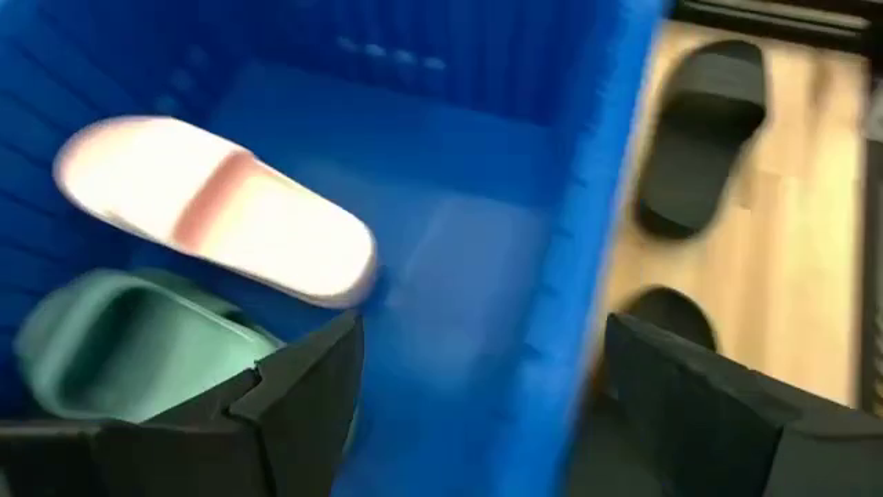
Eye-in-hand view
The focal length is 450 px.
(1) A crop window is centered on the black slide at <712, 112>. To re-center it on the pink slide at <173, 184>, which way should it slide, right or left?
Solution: left
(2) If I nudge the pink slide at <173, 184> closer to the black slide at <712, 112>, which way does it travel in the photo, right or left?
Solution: right
